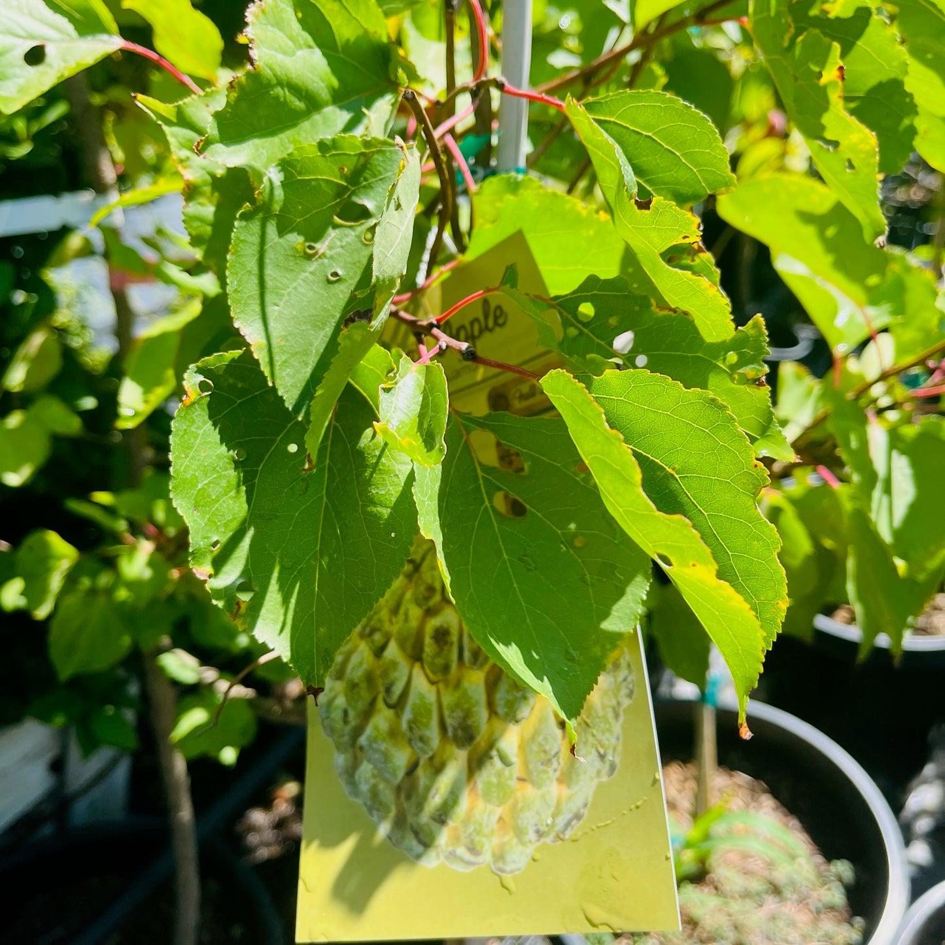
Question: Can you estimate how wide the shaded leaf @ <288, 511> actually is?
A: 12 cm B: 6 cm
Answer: B

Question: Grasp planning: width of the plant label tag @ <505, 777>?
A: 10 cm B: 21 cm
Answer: A

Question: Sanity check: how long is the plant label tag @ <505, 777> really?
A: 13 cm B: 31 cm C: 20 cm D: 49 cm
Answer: C

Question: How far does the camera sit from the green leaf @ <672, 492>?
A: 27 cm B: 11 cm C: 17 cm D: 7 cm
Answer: A

